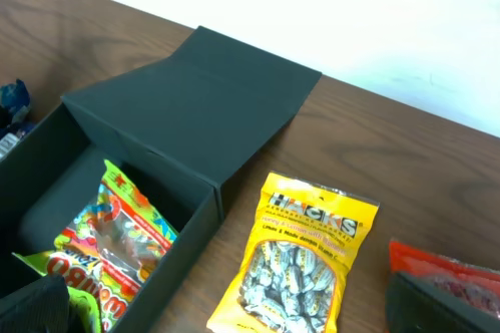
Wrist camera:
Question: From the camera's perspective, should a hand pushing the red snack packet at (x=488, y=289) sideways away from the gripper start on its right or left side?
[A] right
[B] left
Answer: [B] left

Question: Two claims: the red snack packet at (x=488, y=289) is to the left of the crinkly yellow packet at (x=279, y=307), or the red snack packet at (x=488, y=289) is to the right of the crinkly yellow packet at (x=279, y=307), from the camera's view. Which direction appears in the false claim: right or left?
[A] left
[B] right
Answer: [A] left

